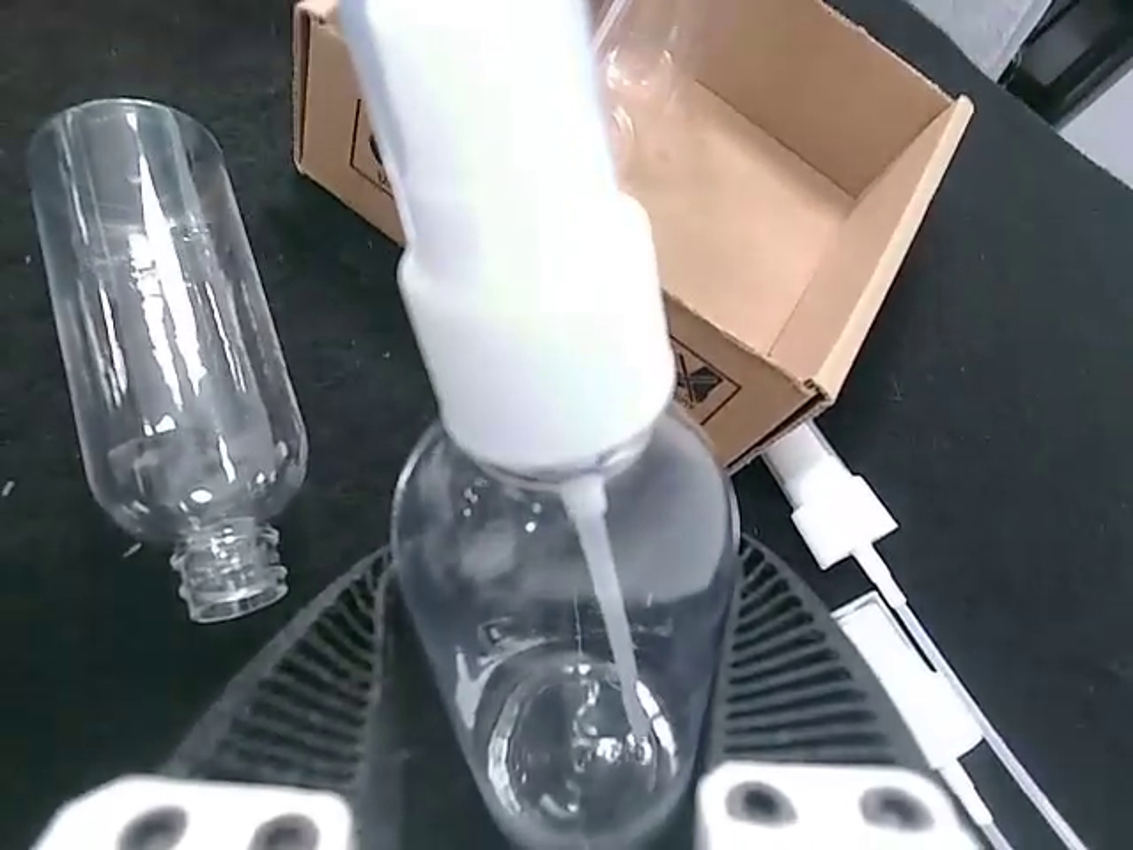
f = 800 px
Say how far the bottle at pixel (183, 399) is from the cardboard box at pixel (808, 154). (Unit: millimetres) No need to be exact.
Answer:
232
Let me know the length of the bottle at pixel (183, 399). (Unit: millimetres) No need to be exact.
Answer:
113
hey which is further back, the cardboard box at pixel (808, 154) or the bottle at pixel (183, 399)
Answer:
cardboard box
